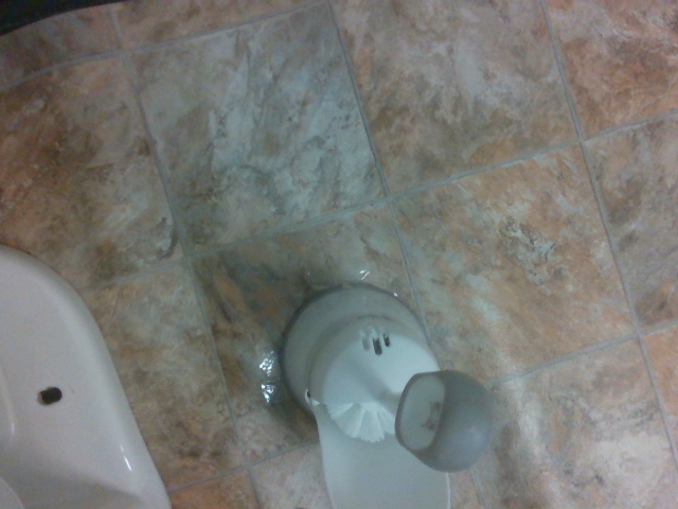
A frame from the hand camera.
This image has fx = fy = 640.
Looking through the camera, the stone-patterned floor tiles at (466, 94) is about 625 mm away.
Looking through the camera, the surface at (467, 204) is about 625 mm away.
Looking through the camera, the surface at (496, 341) is about 626 mm away.
Looking through the camera, the surface at (272, 53) is about 610 mm away.
